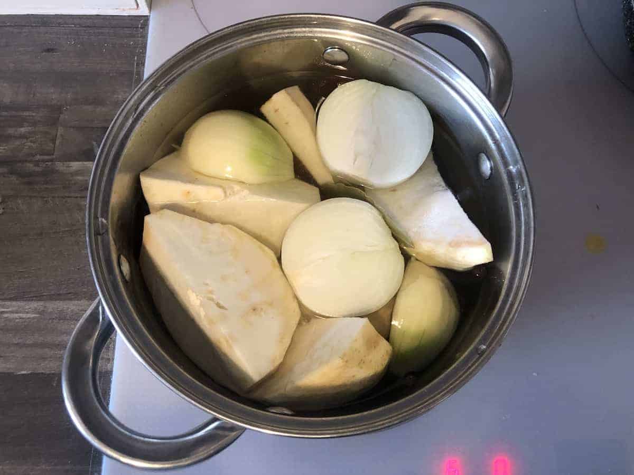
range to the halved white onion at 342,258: 400 mm
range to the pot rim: 351 mm
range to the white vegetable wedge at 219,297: 391 mm
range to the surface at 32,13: 547 mm
